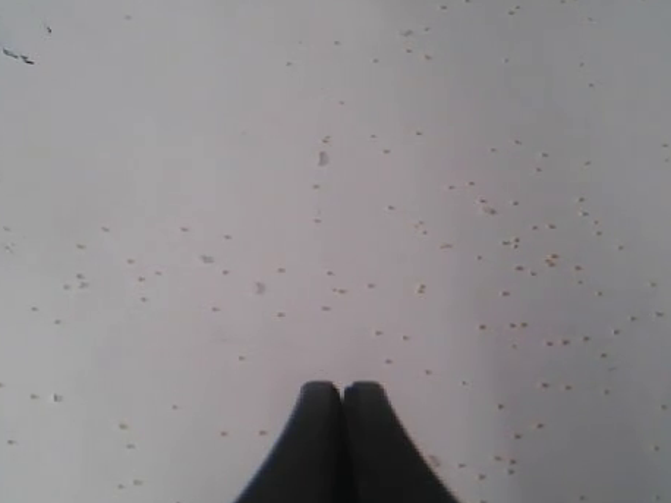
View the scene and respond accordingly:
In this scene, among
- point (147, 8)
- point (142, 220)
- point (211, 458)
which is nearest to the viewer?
point (211, 458)

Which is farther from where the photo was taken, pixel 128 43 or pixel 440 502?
pixel 128 43

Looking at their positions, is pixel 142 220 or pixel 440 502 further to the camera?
pixel 142 220

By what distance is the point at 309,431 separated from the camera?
3.81 inches

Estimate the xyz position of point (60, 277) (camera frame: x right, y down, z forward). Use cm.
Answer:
(-10.4, 1.0, 27.4)

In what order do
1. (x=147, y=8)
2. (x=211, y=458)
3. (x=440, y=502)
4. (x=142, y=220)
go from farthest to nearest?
(x=147, y=8)
(x=142, y=220)
(x=211, y=458)
(x=440, y=502)

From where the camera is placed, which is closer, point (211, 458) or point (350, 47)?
point (211, 458)

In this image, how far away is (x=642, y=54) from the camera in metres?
0.32

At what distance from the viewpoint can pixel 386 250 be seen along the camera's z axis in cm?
28.7

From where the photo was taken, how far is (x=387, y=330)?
0.914ft

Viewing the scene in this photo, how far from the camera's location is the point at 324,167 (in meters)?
0.29

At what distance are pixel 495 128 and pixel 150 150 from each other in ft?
0.47

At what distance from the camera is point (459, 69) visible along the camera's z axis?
0.31m

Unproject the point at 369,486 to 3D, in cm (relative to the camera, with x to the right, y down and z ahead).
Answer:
(0.4, 2.7, 8.4)

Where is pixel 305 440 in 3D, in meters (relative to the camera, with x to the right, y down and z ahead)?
(-0.004, 0.025, 0.095)

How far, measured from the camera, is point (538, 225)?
29.4 centimetres

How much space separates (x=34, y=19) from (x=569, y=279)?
0.798ft

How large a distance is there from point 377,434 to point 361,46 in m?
0.24

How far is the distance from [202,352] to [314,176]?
8.3 centimetres

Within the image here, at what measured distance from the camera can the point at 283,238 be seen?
0.28 metres

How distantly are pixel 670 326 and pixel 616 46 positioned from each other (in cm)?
12.3

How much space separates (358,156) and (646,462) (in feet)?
0.53

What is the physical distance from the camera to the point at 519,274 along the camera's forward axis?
288 millimetres
